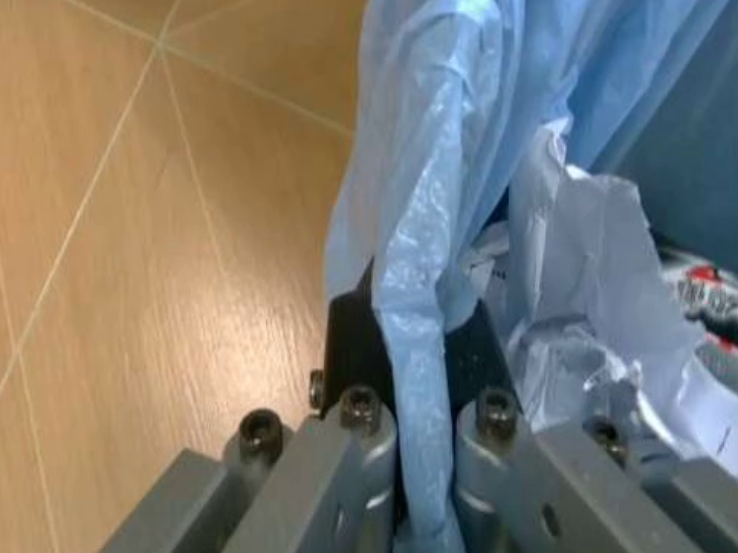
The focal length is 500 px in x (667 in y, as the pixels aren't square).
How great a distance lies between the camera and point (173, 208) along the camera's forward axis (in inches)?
14.14

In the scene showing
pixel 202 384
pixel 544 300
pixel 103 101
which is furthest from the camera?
pixel 103 101

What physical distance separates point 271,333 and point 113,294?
0.112m

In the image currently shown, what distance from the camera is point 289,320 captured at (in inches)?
13.62

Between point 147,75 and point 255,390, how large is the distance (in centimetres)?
20.4

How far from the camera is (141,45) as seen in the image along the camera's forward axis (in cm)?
38.8

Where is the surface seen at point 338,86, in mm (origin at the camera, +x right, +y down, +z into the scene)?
(-23, -111, 388)

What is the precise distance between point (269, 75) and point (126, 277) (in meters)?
0.156

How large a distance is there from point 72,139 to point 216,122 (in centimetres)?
10.7

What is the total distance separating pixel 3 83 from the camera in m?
0.374

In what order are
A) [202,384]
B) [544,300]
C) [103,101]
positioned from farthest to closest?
[103,101] > [202,384] > [544,300]

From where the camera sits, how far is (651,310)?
12.6 centimetres

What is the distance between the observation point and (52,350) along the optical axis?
1.088ft

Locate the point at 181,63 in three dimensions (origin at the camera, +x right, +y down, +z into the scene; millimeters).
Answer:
(-146, -125, 386)

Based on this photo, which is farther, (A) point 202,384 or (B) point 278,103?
(B) point 278,103

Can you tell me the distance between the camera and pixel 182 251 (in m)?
0.352

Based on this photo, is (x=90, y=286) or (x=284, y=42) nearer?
(x=90, y=286)

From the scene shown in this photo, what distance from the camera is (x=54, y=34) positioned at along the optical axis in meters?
0.386

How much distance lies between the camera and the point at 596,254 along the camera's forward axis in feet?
0.423

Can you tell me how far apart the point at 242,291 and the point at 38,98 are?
19.8cm

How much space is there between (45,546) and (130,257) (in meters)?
0.148

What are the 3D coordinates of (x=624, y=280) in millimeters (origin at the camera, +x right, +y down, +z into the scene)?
(65, 1, 127)
